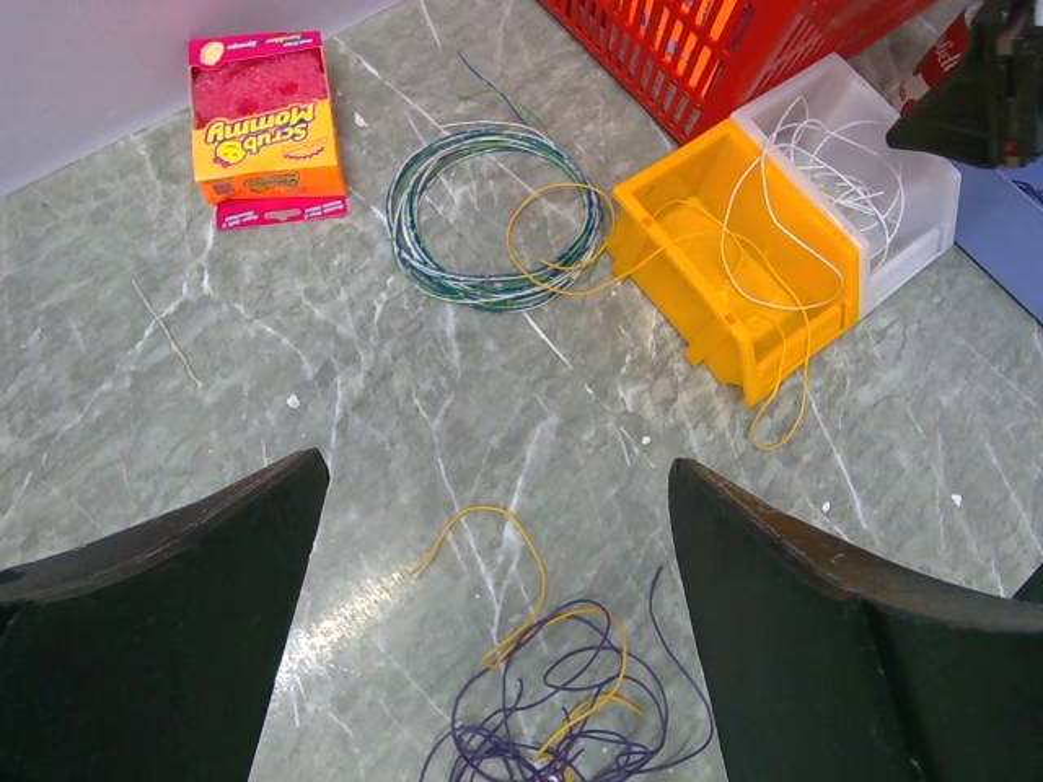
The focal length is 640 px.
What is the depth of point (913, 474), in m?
0.485
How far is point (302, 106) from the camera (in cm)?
49.0
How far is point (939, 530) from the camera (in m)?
0.473
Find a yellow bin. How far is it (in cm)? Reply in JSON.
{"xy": [678, 196], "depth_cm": 52.1}
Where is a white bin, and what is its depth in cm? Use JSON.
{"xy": [838, 96], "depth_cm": 51.6}
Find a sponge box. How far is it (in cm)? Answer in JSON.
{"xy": [263, 109], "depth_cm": 48.7}
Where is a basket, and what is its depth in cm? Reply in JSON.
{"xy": [693, 57], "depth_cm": 47.5}
